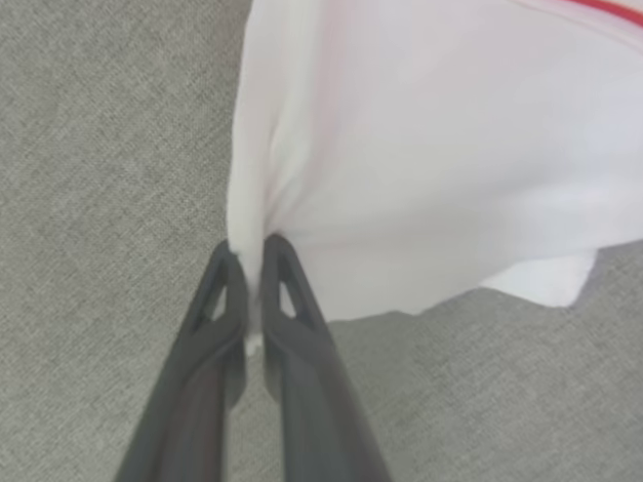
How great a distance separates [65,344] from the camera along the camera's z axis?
0.173 metres

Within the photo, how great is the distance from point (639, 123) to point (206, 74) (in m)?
0.124

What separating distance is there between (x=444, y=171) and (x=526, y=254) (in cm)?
3.6

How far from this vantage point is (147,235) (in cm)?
16.2

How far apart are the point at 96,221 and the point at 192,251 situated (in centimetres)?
3.5

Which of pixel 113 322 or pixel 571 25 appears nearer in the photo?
pixel 571 25

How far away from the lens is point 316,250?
0.144 meters

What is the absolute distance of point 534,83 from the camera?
0.139 meters

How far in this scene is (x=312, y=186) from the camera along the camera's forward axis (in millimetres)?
140

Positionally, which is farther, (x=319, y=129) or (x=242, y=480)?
(x=242, y=480)

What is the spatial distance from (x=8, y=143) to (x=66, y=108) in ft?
0.085

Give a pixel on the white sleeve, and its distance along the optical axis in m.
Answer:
[445,149], 0.142 m

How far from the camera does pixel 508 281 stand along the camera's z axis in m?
0.156

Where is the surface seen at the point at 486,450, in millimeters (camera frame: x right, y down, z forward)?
(53, 68, 170)

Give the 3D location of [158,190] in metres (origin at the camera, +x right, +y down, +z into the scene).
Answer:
(-0.053, -0.017, 0.159)

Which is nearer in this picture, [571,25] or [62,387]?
[571,25]

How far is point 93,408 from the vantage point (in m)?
0.177

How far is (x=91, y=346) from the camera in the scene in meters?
0.172
